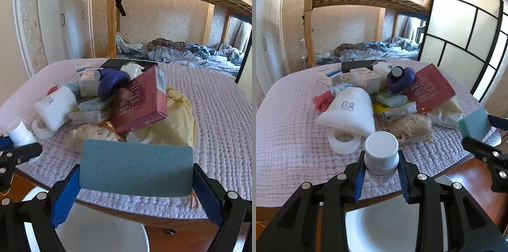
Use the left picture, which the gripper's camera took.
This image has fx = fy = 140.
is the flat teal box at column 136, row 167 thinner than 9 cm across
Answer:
yes
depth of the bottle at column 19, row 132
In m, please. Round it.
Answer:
0.12 m
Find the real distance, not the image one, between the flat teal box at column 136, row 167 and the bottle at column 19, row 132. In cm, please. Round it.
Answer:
14 cm
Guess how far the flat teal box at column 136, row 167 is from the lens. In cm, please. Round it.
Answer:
10 cm
